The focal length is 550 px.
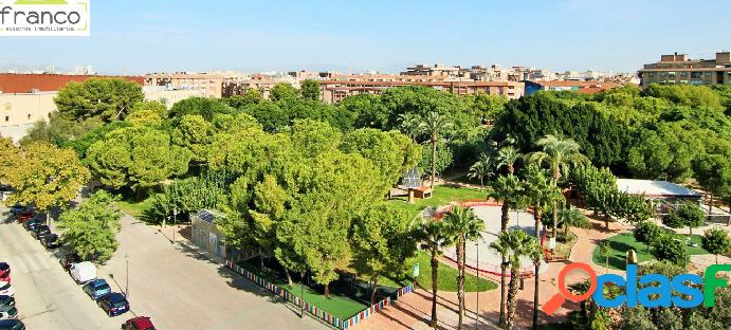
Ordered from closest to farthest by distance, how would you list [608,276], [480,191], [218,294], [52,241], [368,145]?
[608,276]
[218,294]
[52,241]
[368,145]
[480,191]

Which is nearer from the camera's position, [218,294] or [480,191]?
[218,294]

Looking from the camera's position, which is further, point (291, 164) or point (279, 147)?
point (279, 147)

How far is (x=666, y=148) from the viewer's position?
66.4 m

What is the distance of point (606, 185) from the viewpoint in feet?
175

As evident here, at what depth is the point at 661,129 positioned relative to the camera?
240 feet

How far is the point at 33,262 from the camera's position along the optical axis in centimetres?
4263

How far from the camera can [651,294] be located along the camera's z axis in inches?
1109

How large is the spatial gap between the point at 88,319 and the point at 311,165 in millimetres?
17397

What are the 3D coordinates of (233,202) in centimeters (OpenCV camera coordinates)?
(-982, 279, 4051)

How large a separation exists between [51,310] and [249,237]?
1317 centimetres

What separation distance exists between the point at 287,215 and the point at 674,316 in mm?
22026

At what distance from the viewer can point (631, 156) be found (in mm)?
67357

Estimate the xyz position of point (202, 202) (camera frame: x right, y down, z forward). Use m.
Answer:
(-15.43, 3.56, 51.61)

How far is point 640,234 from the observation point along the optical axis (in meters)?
46.4

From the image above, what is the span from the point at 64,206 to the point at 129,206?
10.9 m

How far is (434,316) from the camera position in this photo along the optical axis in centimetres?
3272

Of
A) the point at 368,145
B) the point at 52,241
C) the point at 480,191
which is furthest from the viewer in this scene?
the point at 480,191

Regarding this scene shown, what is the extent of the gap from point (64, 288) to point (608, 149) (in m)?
61.3

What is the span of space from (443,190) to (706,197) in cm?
3021

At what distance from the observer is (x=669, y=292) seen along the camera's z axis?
90.8 ft

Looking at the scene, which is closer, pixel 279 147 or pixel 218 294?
pixel 218 294

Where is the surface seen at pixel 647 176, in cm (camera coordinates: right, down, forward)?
(3443, 135, 6768)
